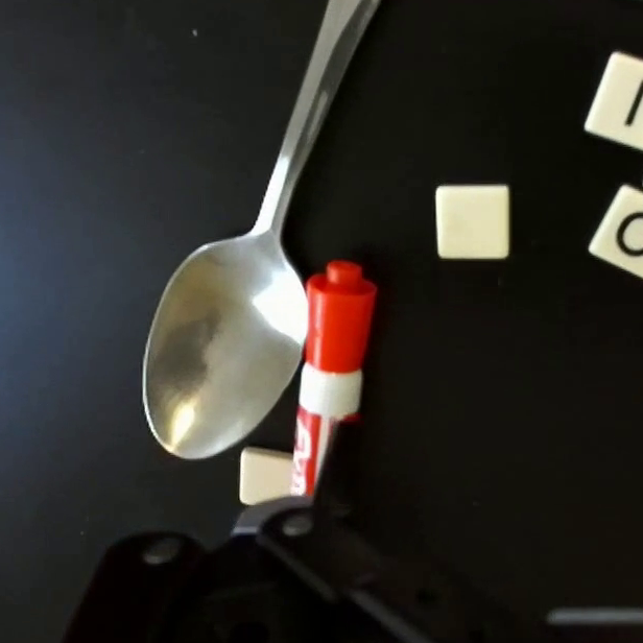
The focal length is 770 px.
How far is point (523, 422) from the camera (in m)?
0.22
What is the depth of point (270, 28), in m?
0.19
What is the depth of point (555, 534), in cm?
23.1
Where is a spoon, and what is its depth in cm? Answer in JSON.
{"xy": [217, 347], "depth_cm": 21.3}
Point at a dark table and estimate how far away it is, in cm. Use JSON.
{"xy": [25, 336], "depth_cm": 23.1}
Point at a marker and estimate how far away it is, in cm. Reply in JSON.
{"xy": [334, 336], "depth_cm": 20.1}
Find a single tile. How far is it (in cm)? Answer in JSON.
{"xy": [473, 220], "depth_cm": 19.8}
